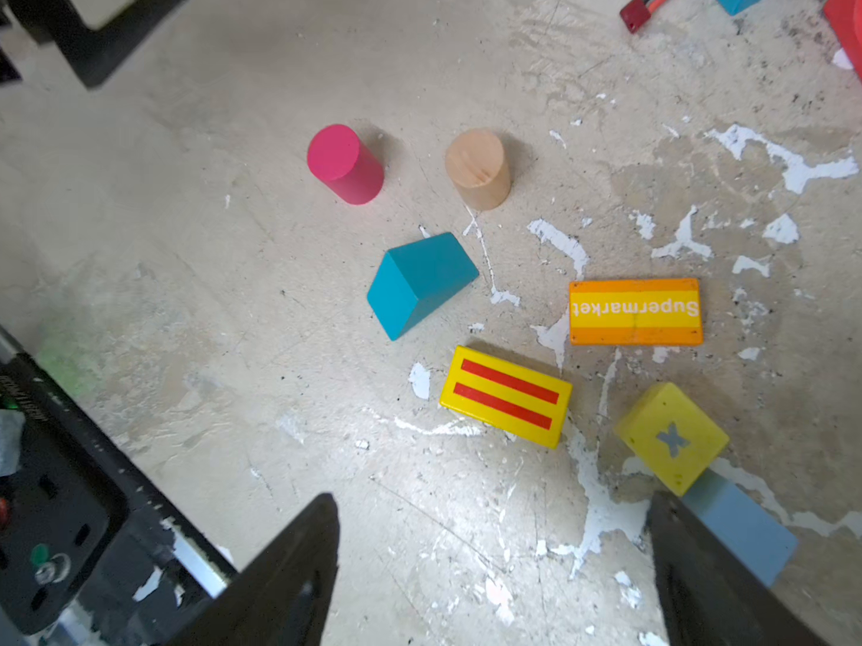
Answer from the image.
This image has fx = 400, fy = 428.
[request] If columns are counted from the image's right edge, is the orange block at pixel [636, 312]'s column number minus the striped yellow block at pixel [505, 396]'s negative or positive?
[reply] Negative.
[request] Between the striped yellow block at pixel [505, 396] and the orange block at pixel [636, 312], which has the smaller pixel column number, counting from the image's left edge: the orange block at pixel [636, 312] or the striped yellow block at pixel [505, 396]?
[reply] The striped yellow block.
